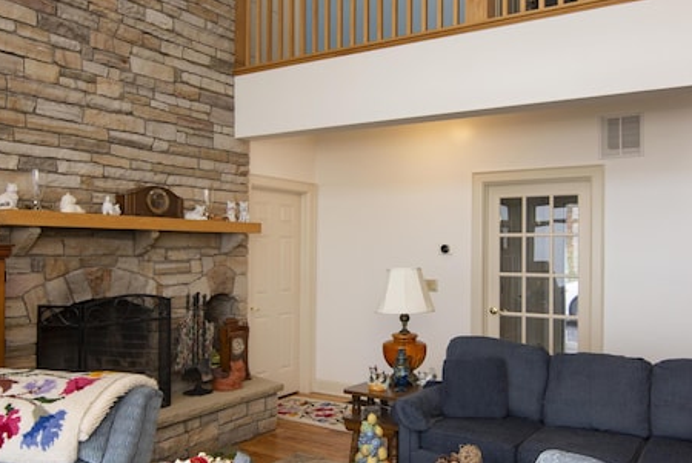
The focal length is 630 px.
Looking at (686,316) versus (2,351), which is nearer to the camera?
(2,351)

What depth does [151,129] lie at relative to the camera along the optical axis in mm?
4538

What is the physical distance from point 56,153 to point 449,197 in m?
3.08

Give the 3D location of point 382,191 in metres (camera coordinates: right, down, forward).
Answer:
(0.34, -0.37, 5.87)

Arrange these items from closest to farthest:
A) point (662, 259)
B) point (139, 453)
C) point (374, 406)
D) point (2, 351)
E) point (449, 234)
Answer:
point (139, 453), point (2, 351), point (374, 406), point (662, 259), point (449, 234)

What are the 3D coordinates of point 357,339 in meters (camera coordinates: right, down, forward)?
(0.11, 1.03, 5.97)

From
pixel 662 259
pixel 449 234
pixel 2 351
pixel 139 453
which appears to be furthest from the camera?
pixel 449 234

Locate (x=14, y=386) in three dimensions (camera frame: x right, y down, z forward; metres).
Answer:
(-1.25, 0.59, 2.42)

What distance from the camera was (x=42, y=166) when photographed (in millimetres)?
3856

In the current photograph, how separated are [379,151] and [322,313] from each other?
5.47 ft

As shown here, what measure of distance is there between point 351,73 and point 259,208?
1.77m

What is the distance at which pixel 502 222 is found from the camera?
5.33 meters

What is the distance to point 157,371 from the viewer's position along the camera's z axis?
437 centimetres

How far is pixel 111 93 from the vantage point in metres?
4.29

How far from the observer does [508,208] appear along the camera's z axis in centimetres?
531

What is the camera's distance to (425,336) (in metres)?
5.54

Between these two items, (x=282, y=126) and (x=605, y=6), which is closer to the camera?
(x=605, y=6)

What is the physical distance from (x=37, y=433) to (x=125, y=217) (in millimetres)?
2005

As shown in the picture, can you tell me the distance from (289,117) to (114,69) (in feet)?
4.00

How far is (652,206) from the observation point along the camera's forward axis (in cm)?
450

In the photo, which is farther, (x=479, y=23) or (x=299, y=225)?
(x=299, y=225)

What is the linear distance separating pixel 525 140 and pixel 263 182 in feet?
7.39

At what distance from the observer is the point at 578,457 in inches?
61.1
